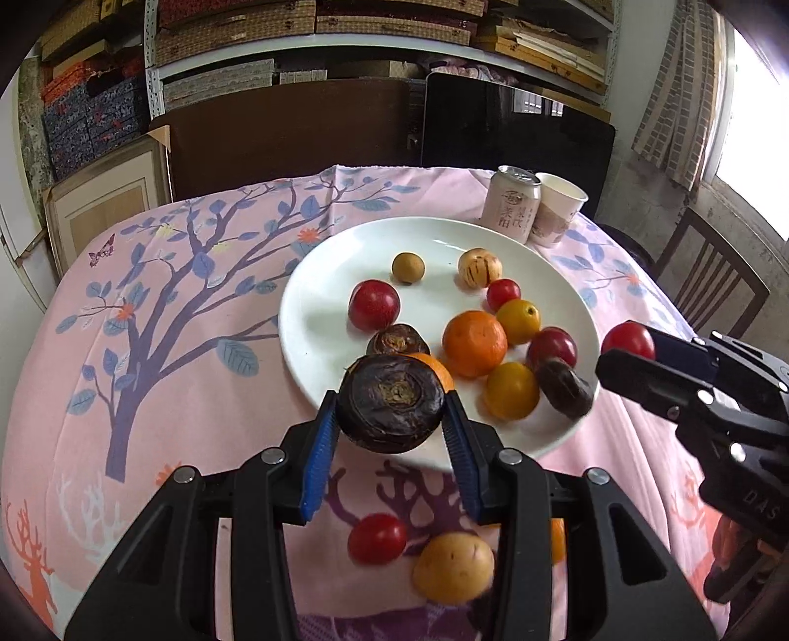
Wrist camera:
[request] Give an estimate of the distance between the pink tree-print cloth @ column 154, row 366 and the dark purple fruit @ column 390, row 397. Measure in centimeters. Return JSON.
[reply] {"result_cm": 21.5}
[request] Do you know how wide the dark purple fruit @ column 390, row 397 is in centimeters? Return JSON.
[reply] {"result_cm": 3.9}
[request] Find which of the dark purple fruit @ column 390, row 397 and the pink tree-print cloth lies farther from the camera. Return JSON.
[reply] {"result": "pink tree-print cloth"}
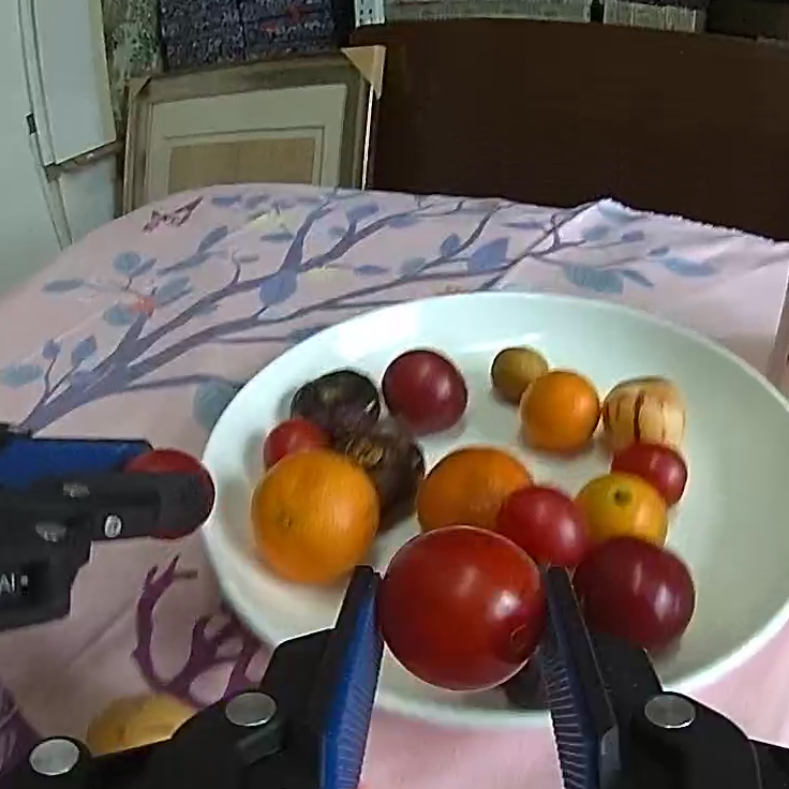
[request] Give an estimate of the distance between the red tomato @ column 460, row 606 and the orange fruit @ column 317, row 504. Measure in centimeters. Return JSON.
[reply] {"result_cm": 11.8}
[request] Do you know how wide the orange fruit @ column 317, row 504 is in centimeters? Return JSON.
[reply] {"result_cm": 4.5}
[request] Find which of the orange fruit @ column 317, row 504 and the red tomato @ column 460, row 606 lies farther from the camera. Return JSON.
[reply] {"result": "orange fruit"}
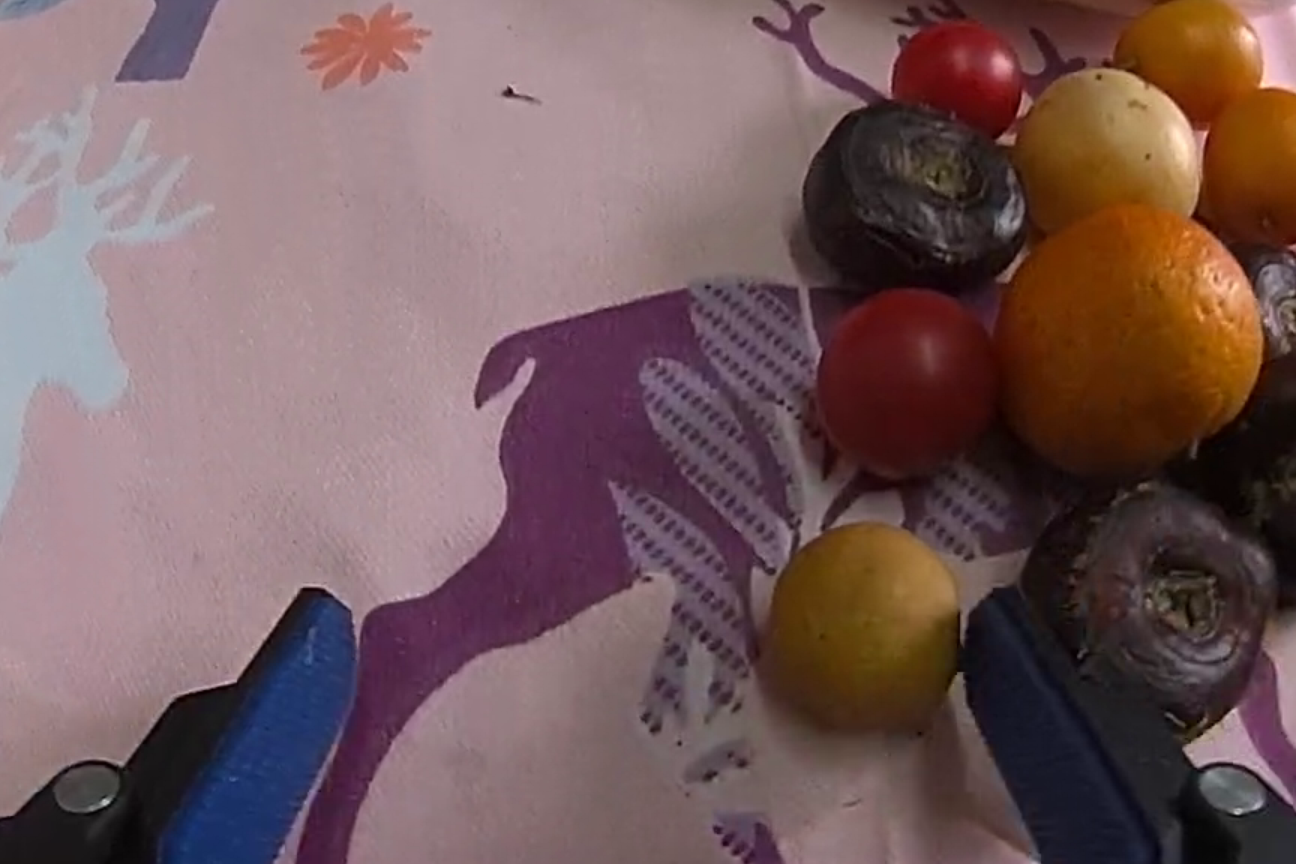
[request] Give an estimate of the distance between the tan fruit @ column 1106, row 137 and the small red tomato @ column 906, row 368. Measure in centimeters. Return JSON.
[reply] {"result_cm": 6.9}
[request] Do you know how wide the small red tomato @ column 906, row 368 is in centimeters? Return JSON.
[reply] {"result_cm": 3.0}
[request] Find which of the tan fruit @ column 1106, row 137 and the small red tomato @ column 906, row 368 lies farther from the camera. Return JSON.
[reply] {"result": "tan fruit"}
